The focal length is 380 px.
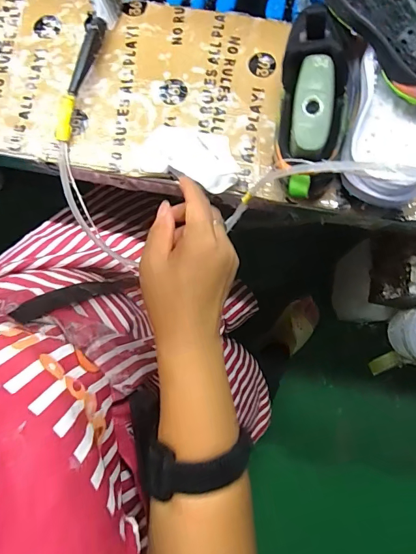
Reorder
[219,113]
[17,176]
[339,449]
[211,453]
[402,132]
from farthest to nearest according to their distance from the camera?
[17,176], [339,449], [219,113], [402,132], [211,453]

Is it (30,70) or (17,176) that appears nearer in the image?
(30,70)

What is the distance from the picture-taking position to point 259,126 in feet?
1.373

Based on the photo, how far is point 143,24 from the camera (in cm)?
45.8

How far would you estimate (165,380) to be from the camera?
0.950 feet

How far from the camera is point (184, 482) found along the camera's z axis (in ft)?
0.935

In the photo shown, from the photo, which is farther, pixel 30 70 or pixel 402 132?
pixel 30 70

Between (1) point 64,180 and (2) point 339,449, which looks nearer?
(1) point 64,180

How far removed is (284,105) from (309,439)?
42.31 inches

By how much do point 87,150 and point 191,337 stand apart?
0.270 meters

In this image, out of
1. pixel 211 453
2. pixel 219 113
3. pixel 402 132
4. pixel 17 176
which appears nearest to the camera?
pixel 211 453

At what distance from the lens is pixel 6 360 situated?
0.232 m

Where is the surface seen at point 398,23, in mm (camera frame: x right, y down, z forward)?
(208, -278, 365)

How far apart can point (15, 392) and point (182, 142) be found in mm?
282

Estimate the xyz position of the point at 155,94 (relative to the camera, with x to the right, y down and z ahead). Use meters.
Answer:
(-0.061, -0.219, 0.441)

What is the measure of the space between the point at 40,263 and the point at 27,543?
1.191 feet

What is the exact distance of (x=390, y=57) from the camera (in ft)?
1.180

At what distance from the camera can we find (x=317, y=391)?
1170mm

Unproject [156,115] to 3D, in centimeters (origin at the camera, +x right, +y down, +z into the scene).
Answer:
(-5.8, -19.0, 43.4)

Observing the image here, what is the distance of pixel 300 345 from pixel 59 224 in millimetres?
748

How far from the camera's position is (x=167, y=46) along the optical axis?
44.8cm

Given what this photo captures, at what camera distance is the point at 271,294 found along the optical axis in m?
1.281

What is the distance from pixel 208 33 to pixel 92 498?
0.473 metres
